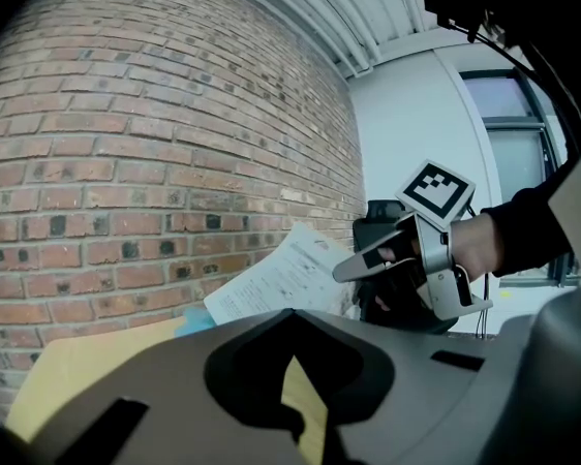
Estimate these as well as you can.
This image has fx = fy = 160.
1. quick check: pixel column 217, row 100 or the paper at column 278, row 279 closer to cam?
The paper at column 278, row 279
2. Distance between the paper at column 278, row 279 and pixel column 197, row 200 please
29.9 cm
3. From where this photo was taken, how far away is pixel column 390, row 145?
117.3 cm
